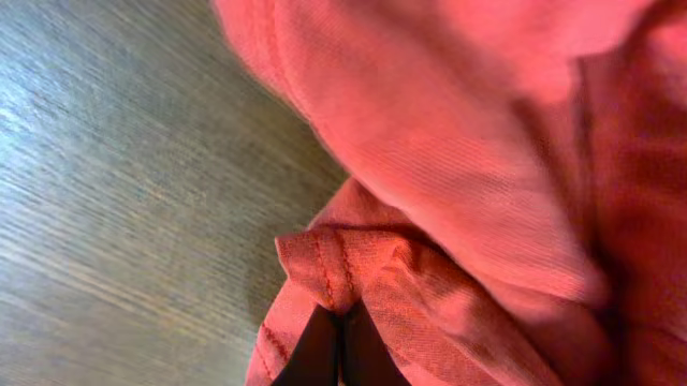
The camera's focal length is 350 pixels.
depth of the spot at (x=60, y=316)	11.0 cm.
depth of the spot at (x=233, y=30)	8.7 cm.
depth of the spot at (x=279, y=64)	8.9 cm.
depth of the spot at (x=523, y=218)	10.1 cm.
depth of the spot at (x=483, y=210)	10.0 cm.
